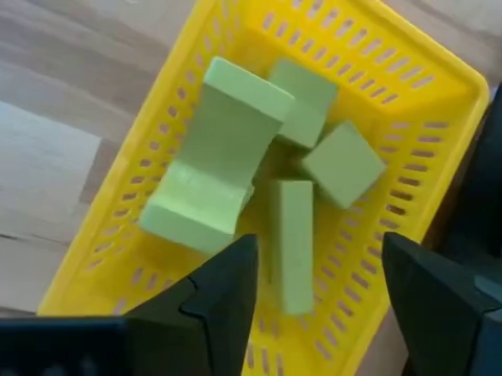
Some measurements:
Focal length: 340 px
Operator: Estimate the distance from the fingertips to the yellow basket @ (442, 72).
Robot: About 3.6 in
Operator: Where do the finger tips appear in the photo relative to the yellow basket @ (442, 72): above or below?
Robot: Below
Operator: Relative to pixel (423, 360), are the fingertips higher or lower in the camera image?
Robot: Higher
